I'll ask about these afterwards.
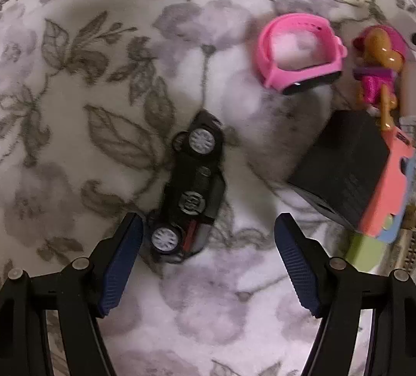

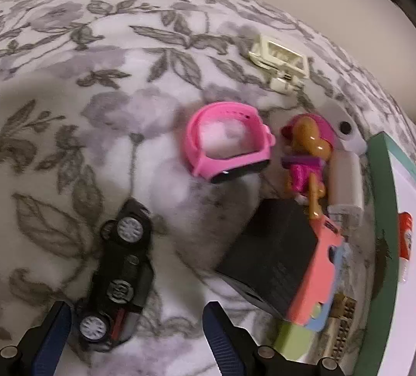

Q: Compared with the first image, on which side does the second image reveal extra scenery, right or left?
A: Right.
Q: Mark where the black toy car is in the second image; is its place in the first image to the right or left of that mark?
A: Right.
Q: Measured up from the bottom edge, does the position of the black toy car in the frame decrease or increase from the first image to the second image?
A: Decrease.
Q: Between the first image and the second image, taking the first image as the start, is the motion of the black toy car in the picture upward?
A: No.
